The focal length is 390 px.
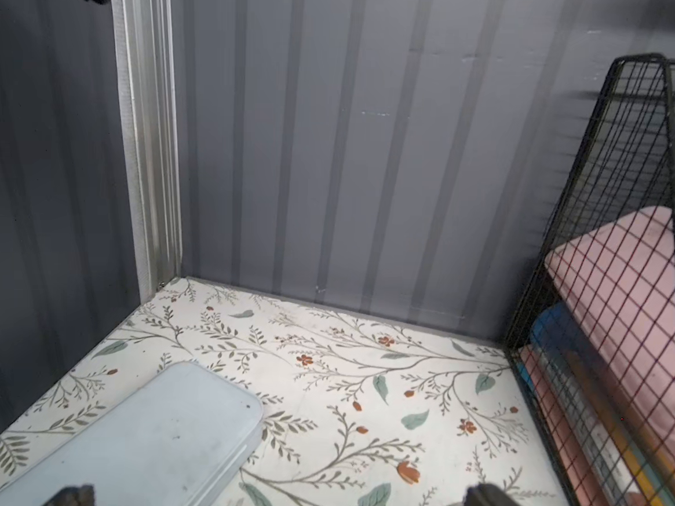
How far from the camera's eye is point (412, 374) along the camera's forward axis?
0.36m

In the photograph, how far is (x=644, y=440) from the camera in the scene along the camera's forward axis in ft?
0.82

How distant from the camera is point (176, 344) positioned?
13.69 inches

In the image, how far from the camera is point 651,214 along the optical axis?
35.7cm

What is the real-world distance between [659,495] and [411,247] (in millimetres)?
266

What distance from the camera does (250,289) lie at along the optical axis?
46.9 cm

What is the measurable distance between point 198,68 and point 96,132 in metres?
0.13

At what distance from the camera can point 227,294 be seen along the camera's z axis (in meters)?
0.43

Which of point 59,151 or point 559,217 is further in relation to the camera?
point 559,217

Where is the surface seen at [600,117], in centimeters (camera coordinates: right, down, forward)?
(20.3, -9.9, 36.0)

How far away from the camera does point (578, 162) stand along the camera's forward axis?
1.214ft

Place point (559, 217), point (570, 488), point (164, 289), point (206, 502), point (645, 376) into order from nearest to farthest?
point (206, 502) < point (645, 376) < point (570, 488) < point (559, 217) < point (164, 289)

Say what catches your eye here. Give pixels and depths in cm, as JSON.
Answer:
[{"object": "pale blue case", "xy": [150, 449], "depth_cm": 21.9}]

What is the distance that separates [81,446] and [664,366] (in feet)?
1.11

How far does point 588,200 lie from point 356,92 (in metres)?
0.23

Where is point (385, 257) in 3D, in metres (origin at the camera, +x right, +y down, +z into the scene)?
(0.049, 0.006, 0.455)

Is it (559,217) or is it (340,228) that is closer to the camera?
(559,217)

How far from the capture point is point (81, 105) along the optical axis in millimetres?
305
